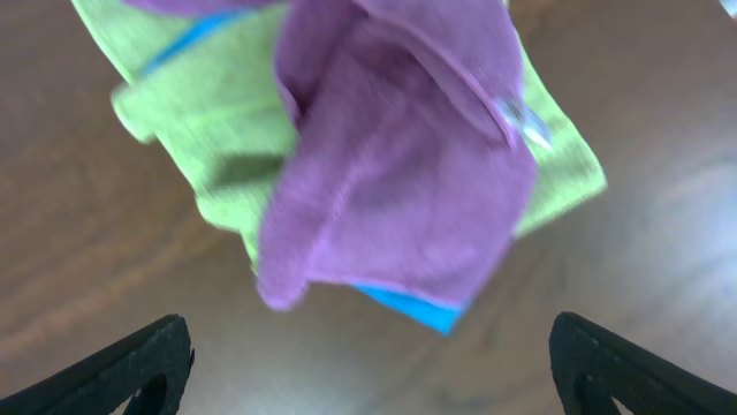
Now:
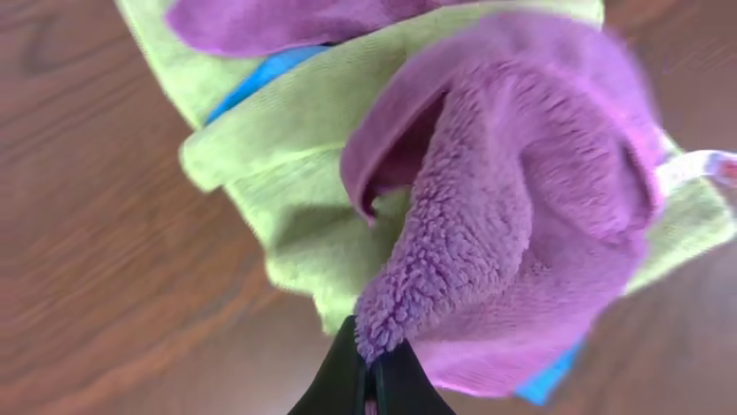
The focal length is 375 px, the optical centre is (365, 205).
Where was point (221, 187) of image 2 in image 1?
[154, 135]
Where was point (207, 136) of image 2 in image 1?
[140, 88]
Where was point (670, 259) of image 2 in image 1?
[550, 207]
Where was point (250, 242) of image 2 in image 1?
[184, 193]
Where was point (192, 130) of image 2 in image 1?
[125, 84]
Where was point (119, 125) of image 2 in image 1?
[46, 76]
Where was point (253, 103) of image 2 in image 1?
[185, 56]
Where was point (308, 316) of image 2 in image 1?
[239, 260]
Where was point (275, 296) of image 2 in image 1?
[208, 243]
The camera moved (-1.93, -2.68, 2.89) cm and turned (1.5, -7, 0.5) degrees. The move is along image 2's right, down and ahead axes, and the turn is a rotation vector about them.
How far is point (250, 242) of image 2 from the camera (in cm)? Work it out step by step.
In image 1: (184, 193)
Lens distortion: small
Corrected for the turn = (184, 193) rotated by (-1.5, 7, -0.5) degrees = (238, 204)
Parallax in y = 204 − 242 = -38 px
Pixels from centre = 204 − 205 = -1 px
Depth = (focal length × move down − pixels from centre × move ahead) / parallax = (375 × (-2.68) − (-1) × 2.89) / (-38) = (-1005 − (-2.89)) / (-38) = -1002.11 / (-38) = 26.4 cm
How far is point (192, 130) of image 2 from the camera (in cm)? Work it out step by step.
In image 1: (125, 84)
Lens distortion: small
Corrected for the turn = (125, 84) rotated by (-1.5, 7, -0.5) degrees = (186, 104)
Parallax in y = 104 − 130 = -26 px
Pixels from centre = 104 − 205 = -101 px
Depth = (focal length × move down − pixels from centre × move ahead) / parallax = (375 × (-2.68) − (-101) × 2.89) / (-26) = (-1005 − (-291.89)) / (-26) = -713.11 / (-26) = 27.4 cm
